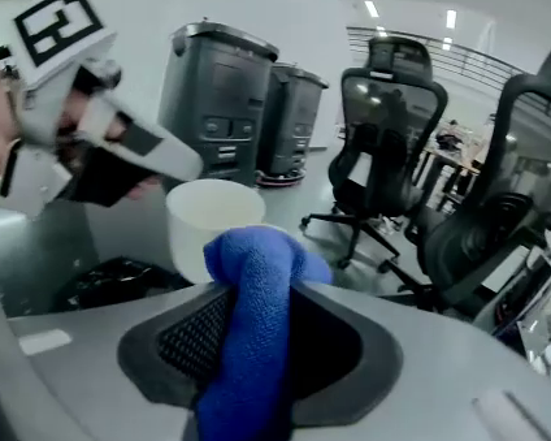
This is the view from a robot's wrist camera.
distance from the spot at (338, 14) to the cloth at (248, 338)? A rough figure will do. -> 3.59 metres.
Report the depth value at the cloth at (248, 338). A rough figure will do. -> 0.09 metres.
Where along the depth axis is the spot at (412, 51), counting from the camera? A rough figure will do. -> 0.48 metres.
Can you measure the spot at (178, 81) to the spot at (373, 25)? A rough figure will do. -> 6.19 metres.
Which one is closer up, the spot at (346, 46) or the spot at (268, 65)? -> The spot at (268, 65).
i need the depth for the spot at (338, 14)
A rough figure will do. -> 1.85 metres.
